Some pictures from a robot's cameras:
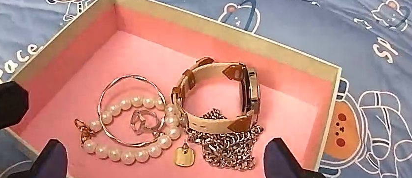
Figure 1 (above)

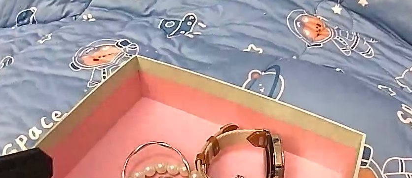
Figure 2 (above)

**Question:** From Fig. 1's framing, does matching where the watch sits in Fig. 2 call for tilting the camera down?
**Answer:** no

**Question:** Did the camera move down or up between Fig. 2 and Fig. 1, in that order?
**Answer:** down

